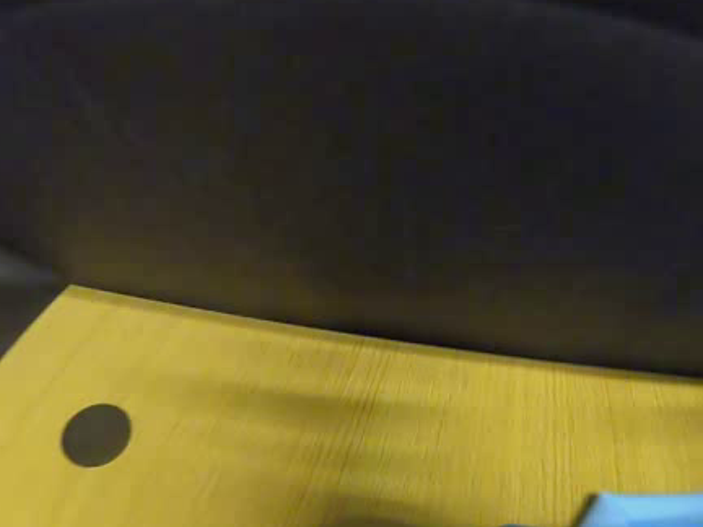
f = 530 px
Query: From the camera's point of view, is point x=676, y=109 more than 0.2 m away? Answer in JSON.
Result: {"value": false}
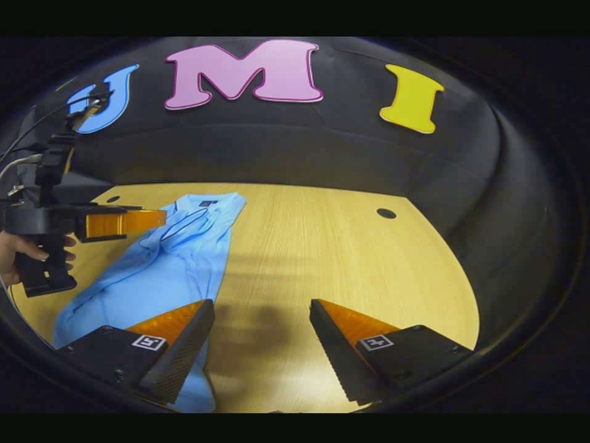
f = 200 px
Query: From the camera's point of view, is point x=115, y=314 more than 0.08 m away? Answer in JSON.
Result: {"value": true}
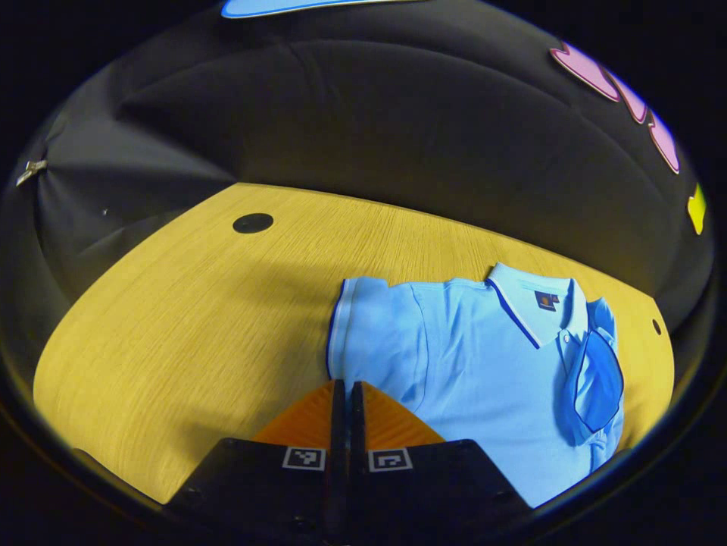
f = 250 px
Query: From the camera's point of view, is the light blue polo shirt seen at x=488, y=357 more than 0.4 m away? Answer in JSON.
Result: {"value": false}
